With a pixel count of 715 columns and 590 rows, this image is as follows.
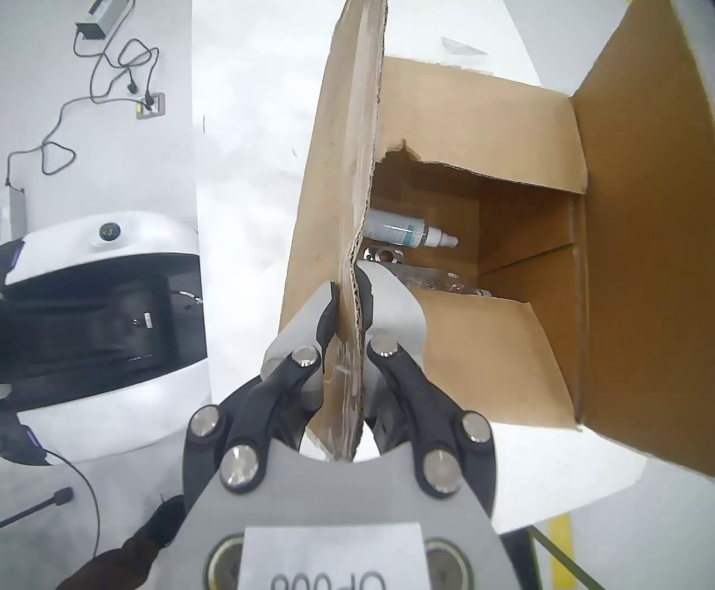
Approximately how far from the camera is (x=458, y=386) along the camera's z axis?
20.4cm

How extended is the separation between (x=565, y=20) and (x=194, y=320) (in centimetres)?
198.6

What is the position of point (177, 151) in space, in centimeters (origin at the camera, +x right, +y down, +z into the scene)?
(-66.7, -55.8, 105.6)

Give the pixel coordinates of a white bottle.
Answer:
(405,234)

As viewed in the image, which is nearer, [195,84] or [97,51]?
[195,84]

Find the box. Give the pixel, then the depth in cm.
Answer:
(475, 123), 21.6 cm

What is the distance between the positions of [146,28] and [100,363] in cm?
152.4

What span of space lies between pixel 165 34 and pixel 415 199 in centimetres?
157.2

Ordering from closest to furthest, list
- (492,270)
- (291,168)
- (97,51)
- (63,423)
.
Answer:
(492,270)
(291,168)
(63,423)
(97,51)

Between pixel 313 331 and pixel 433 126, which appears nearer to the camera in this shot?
pixel 313 331

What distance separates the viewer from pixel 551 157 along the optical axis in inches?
8.40

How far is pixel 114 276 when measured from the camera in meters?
0.64

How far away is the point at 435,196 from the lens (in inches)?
14.60

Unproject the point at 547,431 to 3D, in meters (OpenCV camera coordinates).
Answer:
(0.279, 0.193, 0.345)

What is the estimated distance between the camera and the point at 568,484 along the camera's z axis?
1.097 ft

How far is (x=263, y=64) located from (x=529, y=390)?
0.56m

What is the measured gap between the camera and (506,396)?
204 mm

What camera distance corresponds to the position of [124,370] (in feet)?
2.07

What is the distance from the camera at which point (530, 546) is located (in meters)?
0.75
